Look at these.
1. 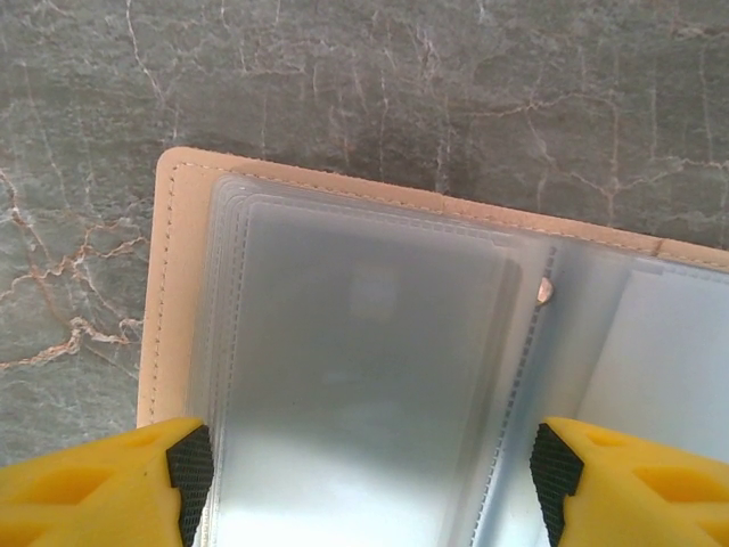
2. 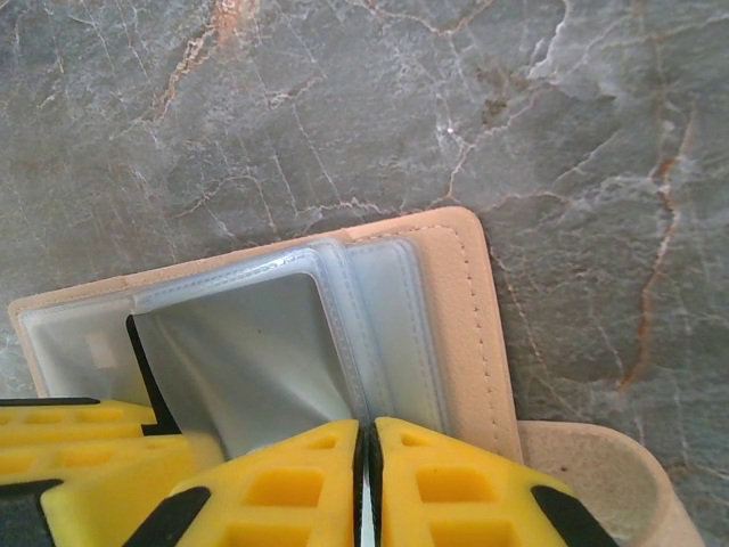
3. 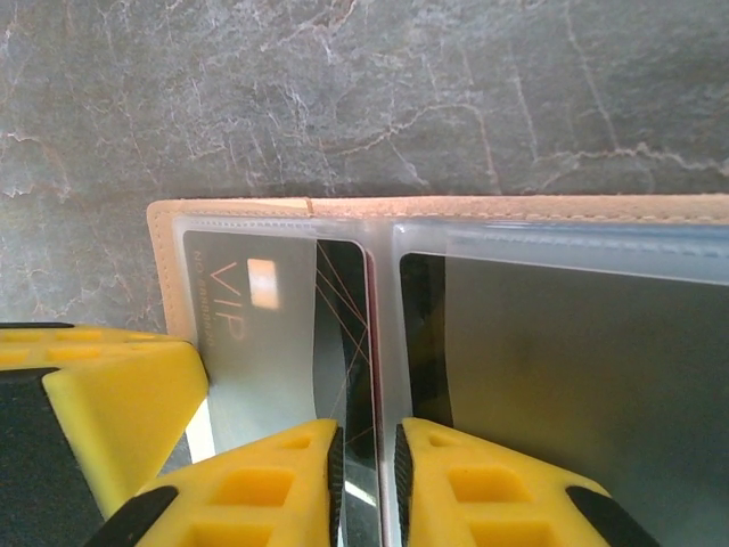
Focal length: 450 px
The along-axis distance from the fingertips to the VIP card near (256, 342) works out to 2.3 centimetres.
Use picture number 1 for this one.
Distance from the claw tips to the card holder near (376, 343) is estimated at 2.1 centimetres.
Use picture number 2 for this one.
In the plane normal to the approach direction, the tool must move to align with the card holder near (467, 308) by 1.7 centimetres to the right and 3.1 centimetres up.
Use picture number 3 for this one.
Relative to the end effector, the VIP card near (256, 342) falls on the left.
